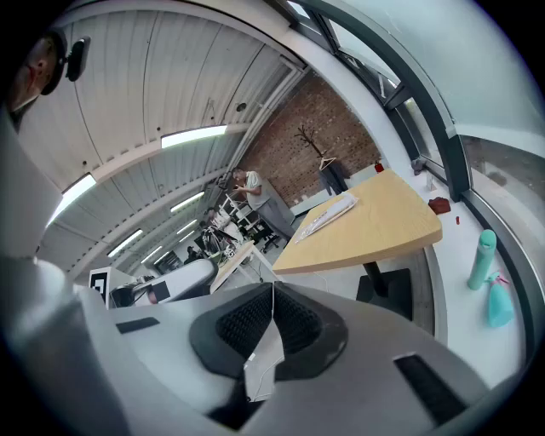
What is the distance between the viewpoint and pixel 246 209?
4.560 metres

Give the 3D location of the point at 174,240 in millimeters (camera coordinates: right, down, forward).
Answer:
(-4273, 874, 4709)

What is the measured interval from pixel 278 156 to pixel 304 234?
306.0 cm

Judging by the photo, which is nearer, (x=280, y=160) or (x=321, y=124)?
(x=321, y=124)

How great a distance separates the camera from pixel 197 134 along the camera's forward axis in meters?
1.746

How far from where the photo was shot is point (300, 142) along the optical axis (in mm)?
2685

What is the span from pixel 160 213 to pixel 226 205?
235.2 cm

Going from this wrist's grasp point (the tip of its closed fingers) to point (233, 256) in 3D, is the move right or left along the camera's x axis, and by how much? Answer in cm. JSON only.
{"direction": "left", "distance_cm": 40.4}

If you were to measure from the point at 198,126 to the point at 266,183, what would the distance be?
2.239 meters

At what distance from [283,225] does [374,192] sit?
5.727 feet

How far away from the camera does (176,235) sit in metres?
4.786

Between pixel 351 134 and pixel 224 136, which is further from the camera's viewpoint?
pixel 224 136

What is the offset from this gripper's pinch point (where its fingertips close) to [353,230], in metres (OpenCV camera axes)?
(0.291, -0.017, 0.310)

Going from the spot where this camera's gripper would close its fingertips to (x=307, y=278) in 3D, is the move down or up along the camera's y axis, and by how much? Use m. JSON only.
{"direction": "down", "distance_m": 0.652}

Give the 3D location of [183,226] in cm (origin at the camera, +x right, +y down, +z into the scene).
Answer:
(-389.4, 25.4, 491.3)

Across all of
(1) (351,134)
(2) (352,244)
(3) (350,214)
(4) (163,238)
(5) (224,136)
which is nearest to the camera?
(2) (352,244)

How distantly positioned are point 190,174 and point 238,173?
2.229m

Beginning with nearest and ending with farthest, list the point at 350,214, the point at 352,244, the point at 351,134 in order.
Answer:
the point at 352,244 → the point at 350,214 → the point at 351,134

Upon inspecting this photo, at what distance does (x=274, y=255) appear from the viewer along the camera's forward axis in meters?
2.716

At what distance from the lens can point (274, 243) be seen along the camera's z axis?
3.069 m

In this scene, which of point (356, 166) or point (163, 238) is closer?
point (356, 166)

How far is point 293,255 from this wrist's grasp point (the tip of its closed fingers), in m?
0.493

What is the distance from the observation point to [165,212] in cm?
369.8

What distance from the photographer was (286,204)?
3.924m

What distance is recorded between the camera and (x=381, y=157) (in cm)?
191.9

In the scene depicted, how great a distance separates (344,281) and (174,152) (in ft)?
11.446

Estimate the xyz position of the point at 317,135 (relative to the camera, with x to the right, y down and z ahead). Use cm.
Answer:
(92.2, -180.0, 239.5)
